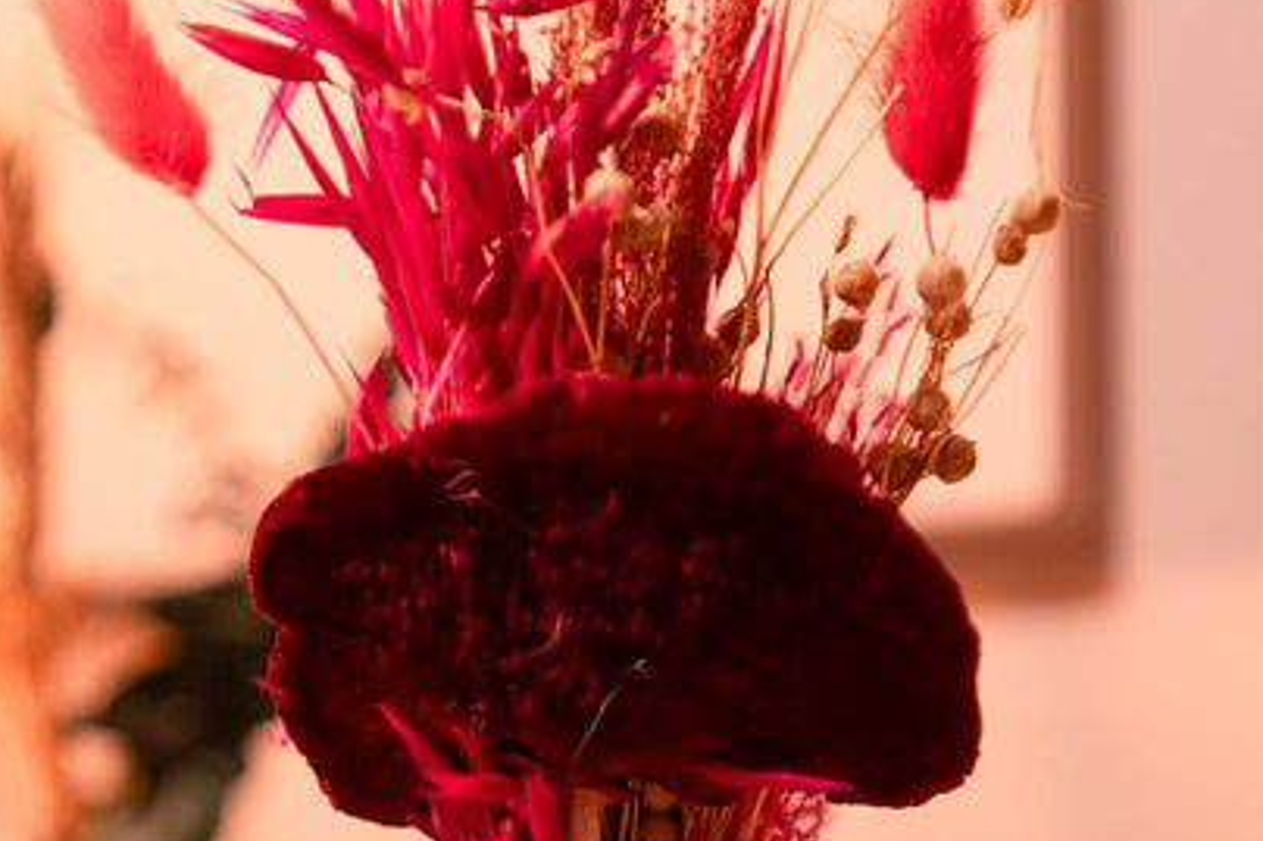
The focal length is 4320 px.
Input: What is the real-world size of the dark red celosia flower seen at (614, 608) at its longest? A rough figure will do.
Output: It measures roughly 4 inches.
